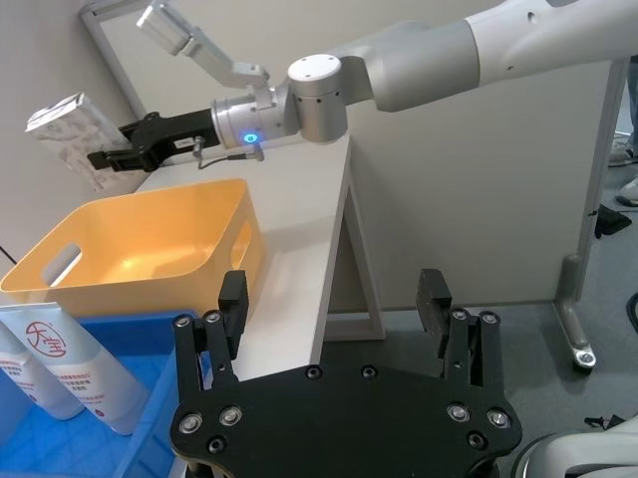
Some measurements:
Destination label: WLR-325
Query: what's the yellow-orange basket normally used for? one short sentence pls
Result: It's used for holding and carrying small items.
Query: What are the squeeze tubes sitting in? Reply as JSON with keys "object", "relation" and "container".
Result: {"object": "squeeze tubes", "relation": "in", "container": "blue bin"}
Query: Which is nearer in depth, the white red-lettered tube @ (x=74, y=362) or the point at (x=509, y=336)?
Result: The white red-lettered tube @ (x=74, y=362).
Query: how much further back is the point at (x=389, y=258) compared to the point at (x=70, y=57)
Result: Approx. 12.5 inches.
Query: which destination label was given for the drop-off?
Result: WLR-325
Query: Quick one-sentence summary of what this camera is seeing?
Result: A black gripper is in the foreground by a white table with plastic containers, while another robot arm holds a white box up near the wall.
